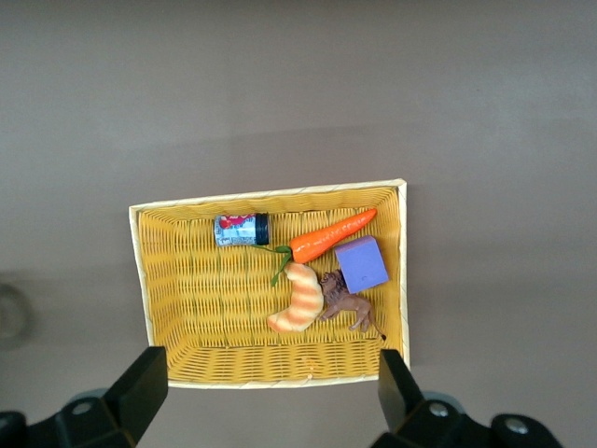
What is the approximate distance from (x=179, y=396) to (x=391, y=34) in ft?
2.195

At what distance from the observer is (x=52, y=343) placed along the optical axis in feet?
1.978

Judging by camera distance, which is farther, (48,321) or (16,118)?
(48,321)

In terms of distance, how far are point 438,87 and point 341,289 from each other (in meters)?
0.335

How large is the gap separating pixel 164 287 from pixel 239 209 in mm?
173

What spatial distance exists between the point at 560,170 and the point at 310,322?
1.457 feet

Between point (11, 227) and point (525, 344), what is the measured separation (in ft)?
2.803

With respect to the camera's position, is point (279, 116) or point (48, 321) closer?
point (279, 116)

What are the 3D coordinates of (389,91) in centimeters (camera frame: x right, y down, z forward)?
(13.2, -20.0, 53.6)

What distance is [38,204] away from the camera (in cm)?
57.6

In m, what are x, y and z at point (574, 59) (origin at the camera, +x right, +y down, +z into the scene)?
(0.399, -0.242, 0.522)

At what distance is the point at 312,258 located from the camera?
0.537 m

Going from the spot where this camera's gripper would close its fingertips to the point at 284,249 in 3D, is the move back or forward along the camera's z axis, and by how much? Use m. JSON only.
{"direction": "forward", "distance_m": 0.390}

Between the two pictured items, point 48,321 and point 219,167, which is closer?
point 219,167

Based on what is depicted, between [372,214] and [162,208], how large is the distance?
0.305m

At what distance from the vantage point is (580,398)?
58.4 cm

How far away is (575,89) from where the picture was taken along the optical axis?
527 millimetres

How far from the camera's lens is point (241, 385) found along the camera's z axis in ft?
1.743

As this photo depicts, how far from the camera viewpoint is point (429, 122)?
0.540 metres

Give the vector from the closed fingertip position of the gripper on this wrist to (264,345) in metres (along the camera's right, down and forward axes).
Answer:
(-0.049, 0.137, 0.425)

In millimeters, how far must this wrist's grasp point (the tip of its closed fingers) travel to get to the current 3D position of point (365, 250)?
360

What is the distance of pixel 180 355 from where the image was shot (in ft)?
1.884

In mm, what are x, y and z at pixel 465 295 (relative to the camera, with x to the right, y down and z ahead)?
(262, 111, 570)

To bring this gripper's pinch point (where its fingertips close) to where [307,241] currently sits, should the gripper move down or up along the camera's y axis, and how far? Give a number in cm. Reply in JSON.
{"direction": "up", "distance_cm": 3.6}

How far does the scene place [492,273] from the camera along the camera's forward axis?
56.4cm
